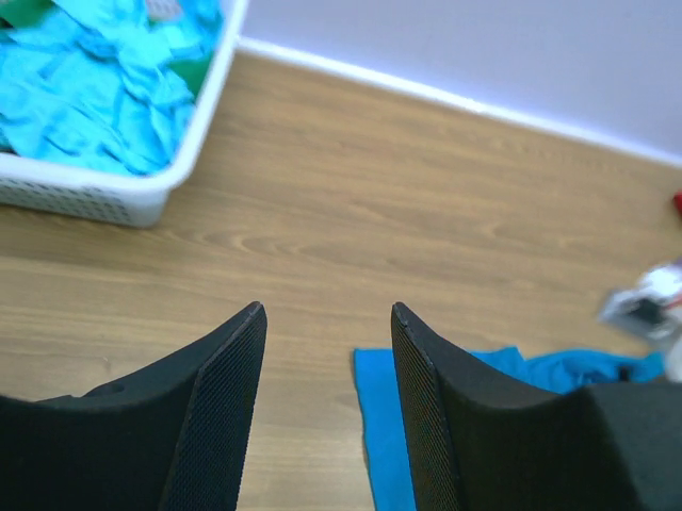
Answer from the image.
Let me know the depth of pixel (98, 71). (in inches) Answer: Estimated at 17 in.
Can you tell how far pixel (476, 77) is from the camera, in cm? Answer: Somewhere near 63 cm.
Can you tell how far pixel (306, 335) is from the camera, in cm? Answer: Somewhere near 37 cm.
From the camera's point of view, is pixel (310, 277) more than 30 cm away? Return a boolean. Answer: True
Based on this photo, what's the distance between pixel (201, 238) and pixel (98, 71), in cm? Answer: Estimated: 21 cm.
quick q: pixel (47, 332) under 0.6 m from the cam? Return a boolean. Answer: True
